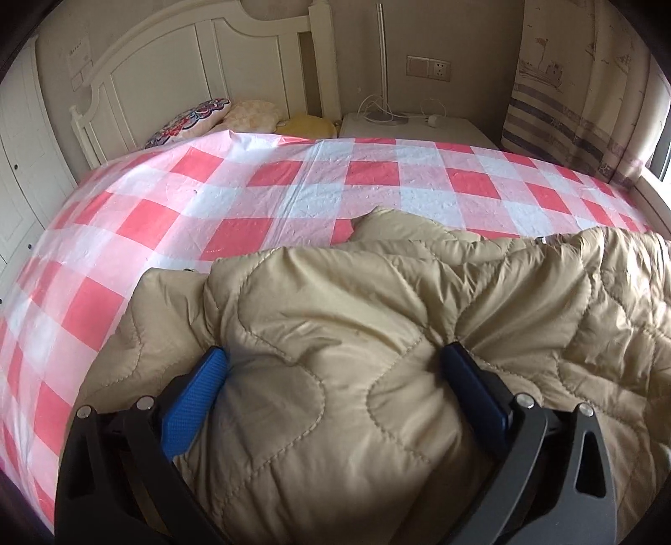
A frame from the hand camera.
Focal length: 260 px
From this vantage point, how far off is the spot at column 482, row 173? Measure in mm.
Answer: 252 millimetres
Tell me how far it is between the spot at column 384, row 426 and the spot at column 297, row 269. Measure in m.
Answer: 0.082 metres
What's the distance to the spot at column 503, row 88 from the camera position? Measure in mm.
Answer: 629 millimetres
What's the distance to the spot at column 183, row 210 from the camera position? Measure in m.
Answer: 0.236 metres
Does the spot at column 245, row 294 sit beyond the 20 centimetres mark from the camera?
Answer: Nope
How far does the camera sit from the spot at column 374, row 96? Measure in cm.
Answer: 76.7 centimetres
